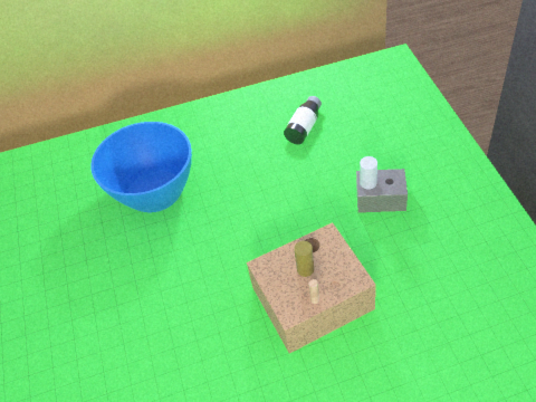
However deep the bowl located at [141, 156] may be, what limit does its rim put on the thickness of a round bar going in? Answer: 161 mm
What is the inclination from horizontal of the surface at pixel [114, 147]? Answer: 75 deg
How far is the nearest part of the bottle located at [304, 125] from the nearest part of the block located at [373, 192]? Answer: 140 mm
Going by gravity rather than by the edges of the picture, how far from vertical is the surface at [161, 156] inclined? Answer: 26 deg
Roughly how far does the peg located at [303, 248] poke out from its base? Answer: 56 mm
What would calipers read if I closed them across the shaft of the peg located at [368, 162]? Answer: 29 mm
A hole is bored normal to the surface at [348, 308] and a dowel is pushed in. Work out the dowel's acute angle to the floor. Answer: 0 deg
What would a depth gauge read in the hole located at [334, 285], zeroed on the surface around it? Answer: 3 mm
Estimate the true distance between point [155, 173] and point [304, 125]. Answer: 288 mm
